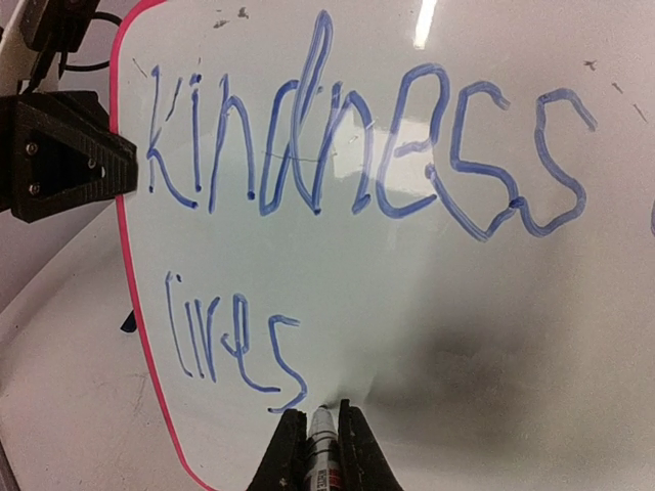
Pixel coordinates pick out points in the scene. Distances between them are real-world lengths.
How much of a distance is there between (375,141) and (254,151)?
0.044 meters

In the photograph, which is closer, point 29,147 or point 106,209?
point 29,147

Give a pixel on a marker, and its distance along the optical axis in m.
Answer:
(322, 445), 0.072 m

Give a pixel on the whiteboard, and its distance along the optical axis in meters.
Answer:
(461, 327), 0.109 meters

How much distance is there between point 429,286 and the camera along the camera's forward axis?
0.109 metres

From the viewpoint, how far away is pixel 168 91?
0.128 meters

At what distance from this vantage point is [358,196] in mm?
111

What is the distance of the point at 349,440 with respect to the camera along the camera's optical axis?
0.244 ft

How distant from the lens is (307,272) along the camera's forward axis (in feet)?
0.414

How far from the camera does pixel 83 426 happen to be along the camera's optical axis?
0.276 m

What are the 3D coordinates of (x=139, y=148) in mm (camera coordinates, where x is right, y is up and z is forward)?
(-82, 45, 142)

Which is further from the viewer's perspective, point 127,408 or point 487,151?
point 127,408

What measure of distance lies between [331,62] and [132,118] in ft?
0.316

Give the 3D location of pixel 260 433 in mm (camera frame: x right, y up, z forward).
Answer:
(-31, -97, 165)

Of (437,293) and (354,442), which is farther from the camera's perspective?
(437,293)

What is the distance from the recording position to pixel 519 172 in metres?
0.090

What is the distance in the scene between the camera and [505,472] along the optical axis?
11.9 cm

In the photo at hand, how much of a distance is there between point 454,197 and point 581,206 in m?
0.041

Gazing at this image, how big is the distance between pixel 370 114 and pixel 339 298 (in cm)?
6.3
